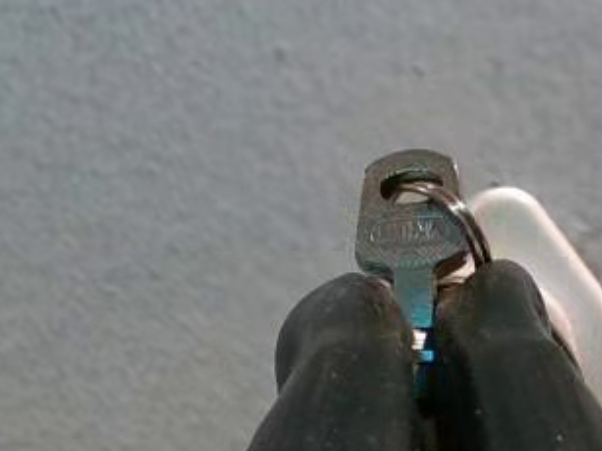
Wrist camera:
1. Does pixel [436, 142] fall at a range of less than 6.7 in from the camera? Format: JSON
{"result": true}
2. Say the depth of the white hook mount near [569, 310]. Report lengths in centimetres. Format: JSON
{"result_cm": 11.4}
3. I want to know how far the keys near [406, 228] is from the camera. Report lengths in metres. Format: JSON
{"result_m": 0.115}
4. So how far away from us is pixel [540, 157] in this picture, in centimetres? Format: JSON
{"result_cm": 11.8}
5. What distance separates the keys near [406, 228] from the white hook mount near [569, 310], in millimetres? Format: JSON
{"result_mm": 27}
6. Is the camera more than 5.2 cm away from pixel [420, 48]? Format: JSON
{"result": true}
